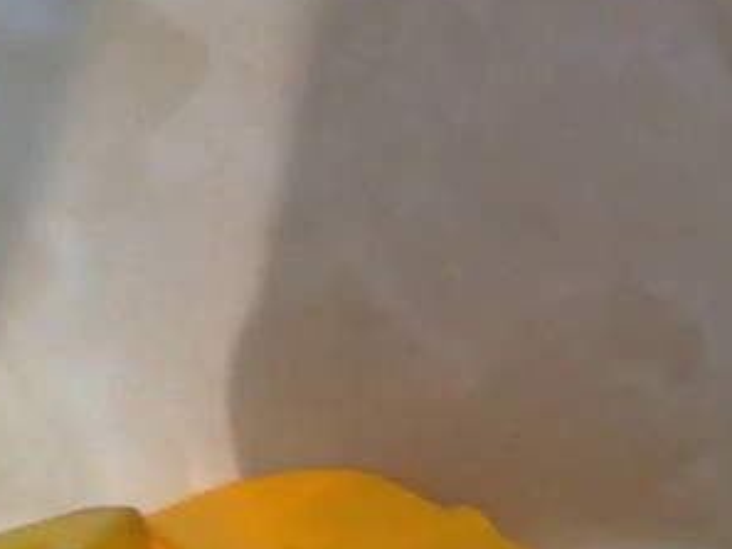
In the real scene, point x=272, y=222 and point x=242, y=114 are separated by 0.01 metres, point to point.
The range from the camera to point x=242, y=114 is 0.09 metres.
Point x=131, y=368 appears at a camera distance of 0.10 metres.
